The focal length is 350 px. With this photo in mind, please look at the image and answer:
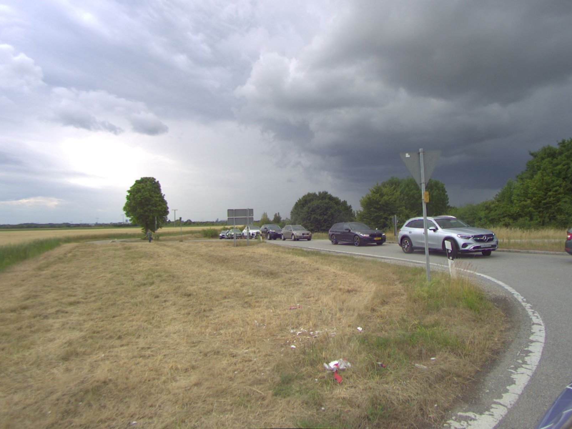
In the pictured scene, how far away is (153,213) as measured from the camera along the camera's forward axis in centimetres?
4742

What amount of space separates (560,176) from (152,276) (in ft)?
136

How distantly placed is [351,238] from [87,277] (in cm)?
1523

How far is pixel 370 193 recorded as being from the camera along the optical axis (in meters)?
43.8

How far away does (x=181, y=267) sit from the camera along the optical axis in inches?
564

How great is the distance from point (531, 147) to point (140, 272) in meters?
46.5

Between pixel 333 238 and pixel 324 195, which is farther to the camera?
pixel 324 195

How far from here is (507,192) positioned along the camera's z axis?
3874cm

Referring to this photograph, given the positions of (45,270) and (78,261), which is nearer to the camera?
(45,270)

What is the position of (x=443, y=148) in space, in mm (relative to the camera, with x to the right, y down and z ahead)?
(3078, -1243, 6850)

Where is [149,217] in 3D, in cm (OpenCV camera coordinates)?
(-1812, 40, 4735)

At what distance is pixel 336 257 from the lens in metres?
14.9

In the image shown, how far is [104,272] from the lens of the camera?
41.1ft

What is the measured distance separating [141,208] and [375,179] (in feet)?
99.3

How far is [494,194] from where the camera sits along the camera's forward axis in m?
42.7

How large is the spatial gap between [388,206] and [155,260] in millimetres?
32629

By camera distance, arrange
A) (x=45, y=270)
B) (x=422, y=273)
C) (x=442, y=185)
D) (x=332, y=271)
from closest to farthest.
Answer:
(x=422, y=273), (x=332, y=271), (x=45, y=270), (x=442, y=185)

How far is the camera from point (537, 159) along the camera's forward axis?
3944 cm

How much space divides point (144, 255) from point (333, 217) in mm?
44139

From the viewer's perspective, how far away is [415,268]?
1025cm

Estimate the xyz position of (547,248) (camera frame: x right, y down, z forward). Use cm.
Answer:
(1021, 127, 1368)

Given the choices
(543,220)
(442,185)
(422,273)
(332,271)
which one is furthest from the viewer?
(442,185)

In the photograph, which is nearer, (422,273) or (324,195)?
(422,273)
